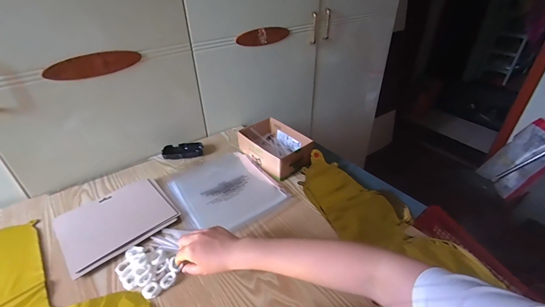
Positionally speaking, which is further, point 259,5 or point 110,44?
point 259,5

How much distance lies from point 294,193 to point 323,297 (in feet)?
0.84

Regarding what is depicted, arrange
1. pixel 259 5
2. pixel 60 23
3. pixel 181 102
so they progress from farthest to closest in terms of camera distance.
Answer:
pixel 259 5, pixel 181 102, pixel 60 23

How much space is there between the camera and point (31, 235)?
1.848ft

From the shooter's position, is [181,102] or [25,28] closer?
[25,28]

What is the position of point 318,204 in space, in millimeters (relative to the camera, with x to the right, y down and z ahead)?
(108, 120, 644)

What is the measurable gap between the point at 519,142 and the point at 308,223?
7.601 feet

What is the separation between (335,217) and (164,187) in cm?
41.7

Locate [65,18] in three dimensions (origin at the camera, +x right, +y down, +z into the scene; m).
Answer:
(-0.475, -0.309, 0.629)

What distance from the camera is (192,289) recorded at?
1.575 feet

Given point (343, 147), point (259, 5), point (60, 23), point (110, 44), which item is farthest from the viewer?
point (343, 147)

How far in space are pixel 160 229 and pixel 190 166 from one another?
0.748ft

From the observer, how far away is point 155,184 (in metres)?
0.68

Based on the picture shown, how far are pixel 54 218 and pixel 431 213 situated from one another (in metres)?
1.15

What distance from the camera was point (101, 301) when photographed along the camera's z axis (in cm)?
46.3

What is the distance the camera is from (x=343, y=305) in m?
0.46

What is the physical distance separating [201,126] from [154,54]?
0.810ft

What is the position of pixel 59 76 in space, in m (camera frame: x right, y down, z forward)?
(-0.451, -0.163, 0.583)

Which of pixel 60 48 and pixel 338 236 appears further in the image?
pixel 60 48

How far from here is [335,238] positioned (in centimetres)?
56.7

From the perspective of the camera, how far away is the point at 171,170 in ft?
2.48

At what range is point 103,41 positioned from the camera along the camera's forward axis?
68.4cm

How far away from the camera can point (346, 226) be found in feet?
1.91
